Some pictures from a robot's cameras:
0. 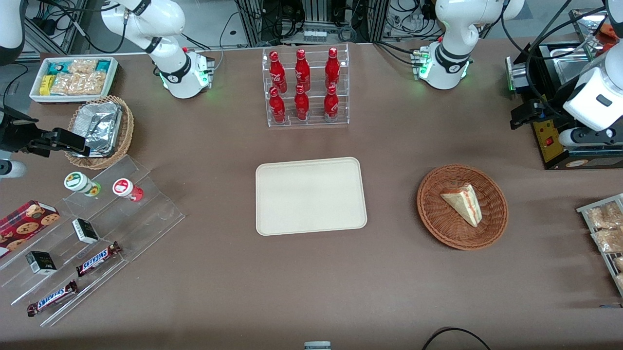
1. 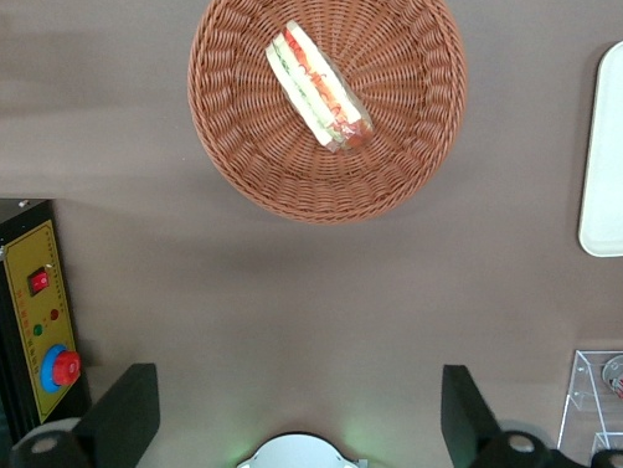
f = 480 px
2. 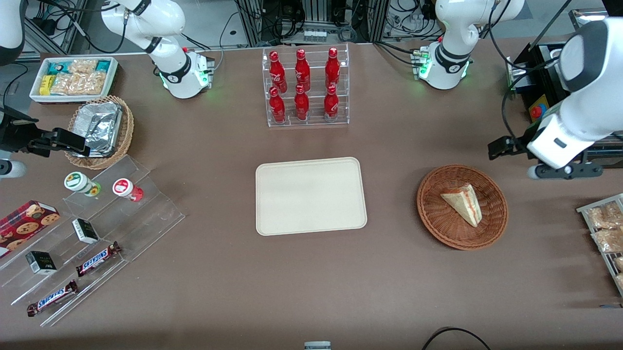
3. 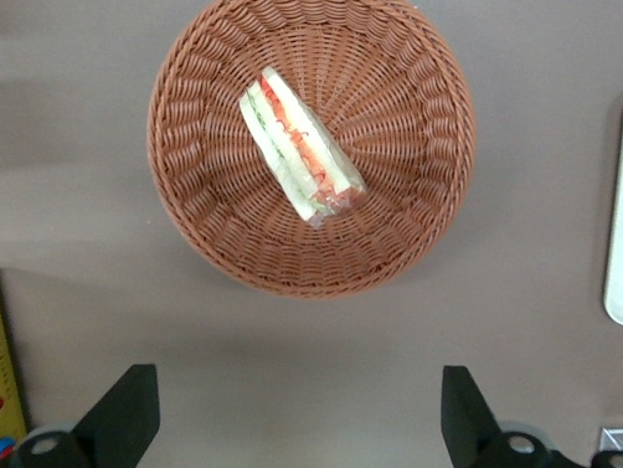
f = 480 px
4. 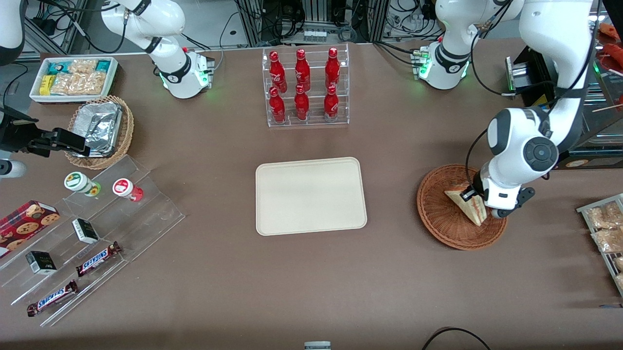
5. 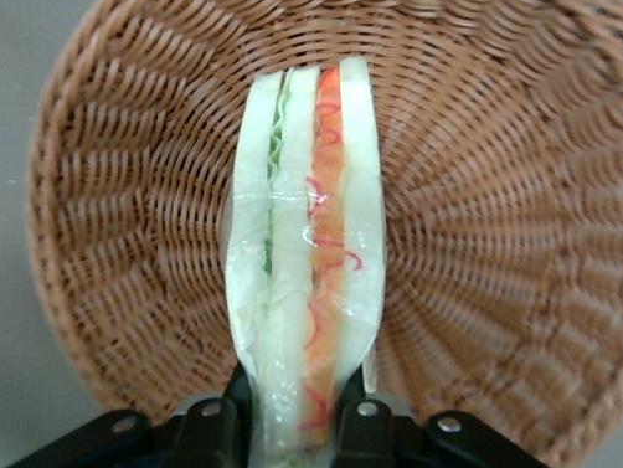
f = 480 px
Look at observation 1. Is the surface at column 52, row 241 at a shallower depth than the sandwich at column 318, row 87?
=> nope
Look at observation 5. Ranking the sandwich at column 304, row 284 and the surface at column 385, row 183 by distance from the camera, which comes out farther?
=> the surface at column 385, row 183
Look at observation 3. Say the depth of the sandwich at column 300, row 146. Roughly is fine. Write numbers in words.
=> three hundred eighty-five millimetres
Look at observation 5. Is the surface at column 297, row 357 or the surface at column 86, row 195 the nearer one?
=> the surface at column 297, row 357
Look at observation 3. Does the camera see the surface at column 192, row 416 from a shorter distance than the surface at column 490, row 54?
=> nope
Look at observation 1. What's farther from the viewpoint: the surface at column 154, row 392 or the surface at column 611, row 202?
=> the surface at column 611, row 202
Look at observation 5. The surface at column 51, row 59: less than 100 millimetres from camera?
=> nope
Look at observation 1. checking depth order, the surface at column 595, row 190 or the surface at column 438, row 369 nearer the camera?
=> the surface at column 595, row 190
